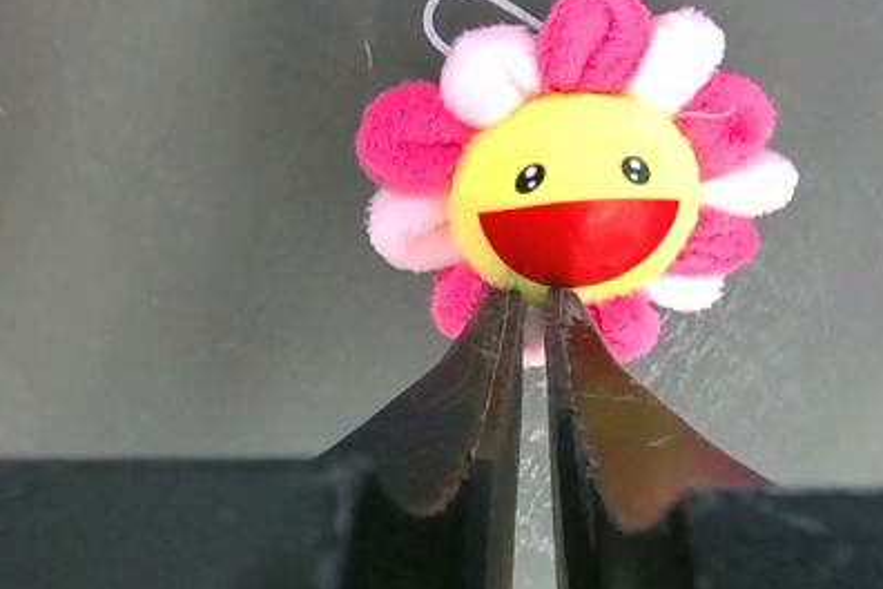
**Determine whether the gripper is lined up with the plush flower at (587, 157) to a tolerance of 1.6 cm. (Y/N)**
N.

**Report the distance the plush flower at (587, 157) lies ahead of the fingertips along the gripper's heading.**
Roughly 0.5 cm.

